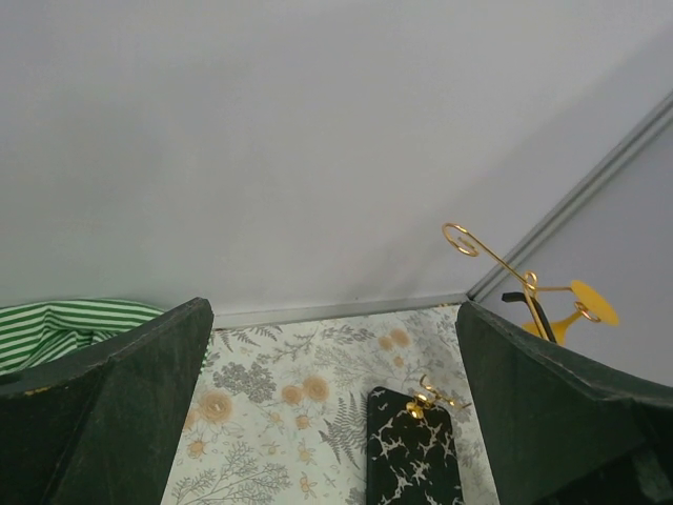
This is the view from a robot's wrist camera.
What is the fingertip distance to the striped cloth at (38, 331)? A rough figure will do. 44 cm
